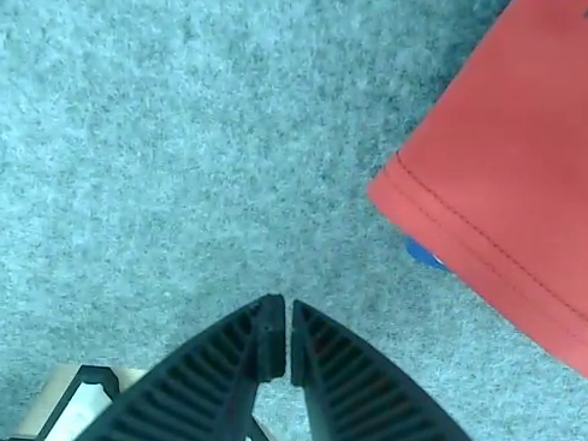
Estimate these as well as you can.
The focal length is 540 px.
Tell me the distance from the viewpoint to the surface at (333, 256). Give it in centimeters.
22.6 cm

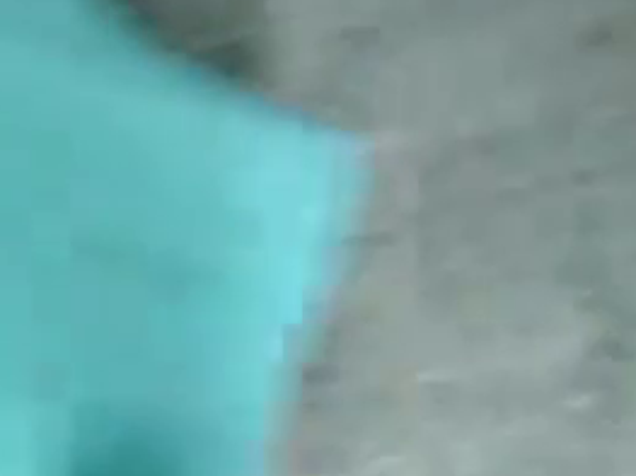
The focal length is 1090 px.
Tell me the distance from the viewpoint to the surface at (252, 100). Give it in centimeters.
13.5 cm

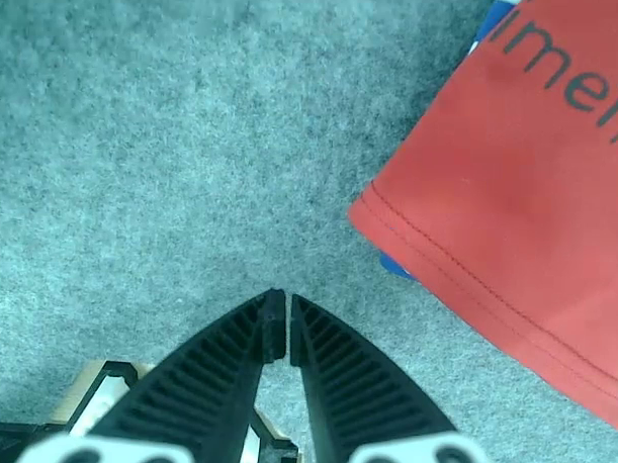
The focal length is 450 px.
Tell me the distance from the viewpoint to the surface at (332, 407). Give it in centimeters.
9.0 cm

